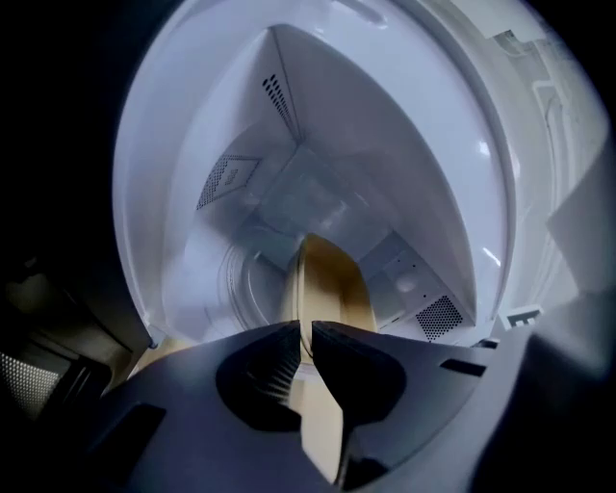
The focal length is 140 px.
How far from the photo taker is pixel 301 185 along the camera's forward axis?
0.296m

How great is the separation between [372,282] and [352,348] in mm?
269

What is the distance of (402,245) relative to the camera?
289 mm

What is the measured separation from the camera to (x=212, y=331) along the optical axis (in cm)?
11.7

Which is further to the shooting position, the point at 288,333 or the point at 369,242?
the point at 369,242

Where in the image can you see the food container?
(326, 280)

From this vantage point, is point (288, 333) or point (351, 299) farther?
point (351, 299)

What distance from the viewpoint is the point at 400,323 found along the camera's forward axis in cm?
21.2

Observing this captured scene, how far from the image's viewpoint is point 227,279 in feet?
0.560

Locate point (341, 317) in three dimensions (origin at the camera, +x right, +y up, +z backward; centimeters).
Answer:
(4.7, -9.8, -19.1)

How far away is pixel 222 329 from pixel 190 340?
3.6 cm

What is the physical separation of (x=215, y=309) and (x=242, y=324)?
0.034 m

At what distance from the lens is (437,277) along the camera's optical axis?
0.199m

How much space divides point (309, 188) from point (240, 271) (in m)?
0.217

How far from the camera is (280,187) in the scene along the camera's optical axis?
29.6 centimetres

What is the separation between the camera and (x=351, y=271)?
238 millimetres

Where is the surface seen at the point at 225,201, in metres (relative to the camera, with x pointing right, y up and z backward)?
(-0.116, 0.065, -0.184)

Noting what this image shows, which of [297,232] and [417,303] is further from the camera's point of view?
[297,232]
